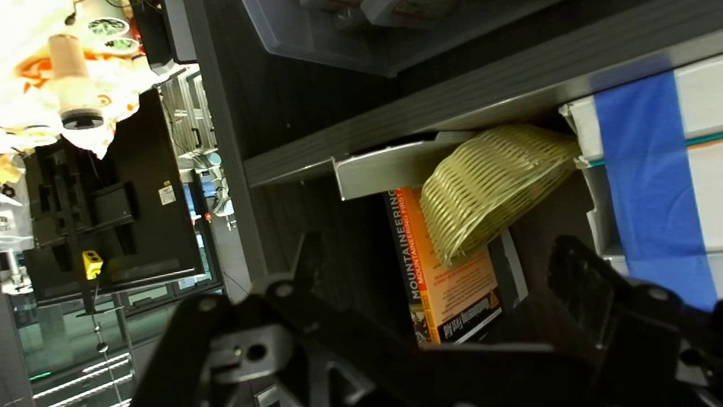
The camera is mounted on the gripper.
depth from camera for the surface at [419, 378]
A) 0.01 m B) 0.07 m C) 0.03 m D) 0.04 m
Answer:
B
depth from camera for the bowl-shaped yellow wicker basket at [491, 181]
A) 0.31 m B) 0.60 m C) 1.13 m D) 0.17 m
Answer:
A
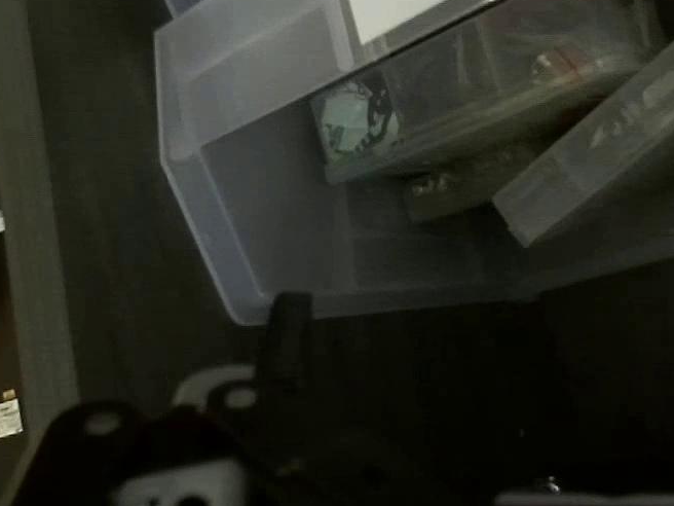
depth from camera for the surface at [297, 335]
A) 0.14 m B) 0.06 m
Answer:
A
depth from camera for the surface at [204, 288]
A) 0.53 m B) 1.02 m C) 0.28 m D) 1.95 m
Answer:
C
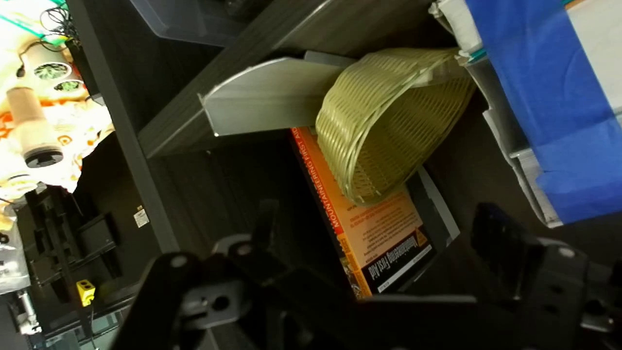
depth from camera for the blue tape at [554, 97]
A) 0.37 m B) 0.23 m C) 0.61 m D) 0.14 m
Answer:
B
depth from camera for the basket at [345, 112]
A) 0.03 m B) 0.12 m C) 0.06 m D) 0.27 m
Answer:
D
